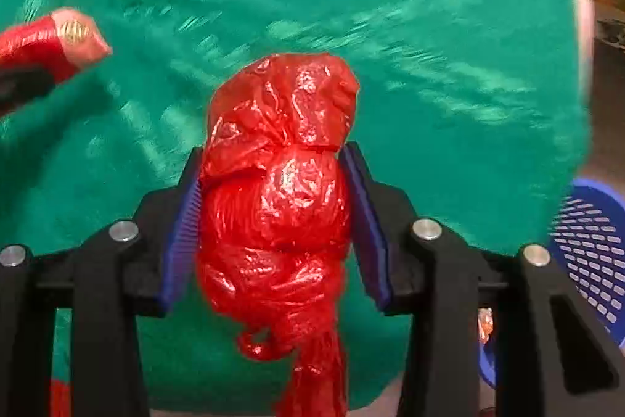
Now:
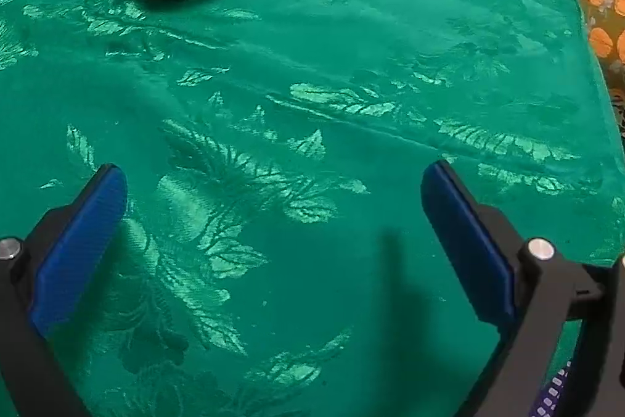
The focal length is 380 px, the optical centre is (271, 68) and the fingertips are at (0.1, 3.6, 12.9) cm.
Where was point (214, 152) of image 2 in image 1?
[205, 86]
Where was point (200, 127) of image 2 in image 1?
[195, 66]
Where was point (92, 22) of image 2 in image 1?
out of view
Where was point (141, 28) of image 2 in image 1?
out of view
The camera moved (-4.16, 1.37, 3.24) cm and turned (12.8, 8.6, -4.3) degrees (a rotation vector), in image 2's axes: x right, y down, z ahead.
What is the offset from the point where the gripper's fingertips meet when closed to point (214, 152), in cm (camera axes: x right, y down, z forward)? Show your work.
Match in image 1: (205, 86)
Lens distortion: small
With the camera's turn undone = (205, 86) rotated by (-12.8, -8.6, 4.3) degrees = (136, 168)
Shift in x = 136 − 214 = -78 px
Pixels from centre = 136 − 271 = -135 px
Depth = (focal length × move right − pixels from centre × move ahead) ÷ shift = (380 × (-4.16) − (-135) × 3.24) ÷ (-78) = (-1580.8 − (-437.4)) ÷ (-78) = -1143.4 ÷ (-78) = 14.7 cm
Right of the camera = (x − centre x) × depth ÷ focal length = (214 − 271) × 14.7 ÷ 380 = -2.2 cm
Down from the camera = (y − centre y) × depth ÷ focal length = (152 − 68) × 14.7 ÷ 380 = 3.2 cm
From the fingertips = (right, down, depth) − fingertips = (-2.2, 3.2, 14.7) − (0.1, 3.6, 12.9) = (-2.3, -0.4, 1.8) cm
Is that point where the fingertips would close? no
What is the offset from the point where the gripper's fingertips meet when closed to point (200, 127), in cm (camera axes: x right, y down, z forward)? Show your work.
Match in image 1: (195, 66)
Lens distortion: small
With the camera's turn undone = (195, 66) rotated by (-12.8, -8.6, 4.3) degrees = (128, 146)
Shift in x = 128 − 200 = -72 px
Pixels from centre = 128 − 271 = -143 px
Depth = (focal length × move right − pixels from centre × move ahead) ÷ shift = (380 × (-4.16) − (-143) × 3.24) ÷ (-72) = (-1580.8 − (-463.32)) ÷ (-72) = -1117.48 ÷ (-72) = 15.5 cm
Right of the camera = (x − centre x) × depth ÷ focal length = (200 − 271) × 15.5 ÷ 380 = -2.9 cm
Down from the camera = (y − centre y) × depth ÷ focal length = (127 − 68) × 15.5 ÷ 380 = 2.4 cm
From the fingertips = (right, down, depth) − fingertips = (-2.9, 2.4, 15.5) − (0.1, 3.6, 12.9) = (-3.0, -1.2, 2.6) cm
Is that point where the fingertips would close? no
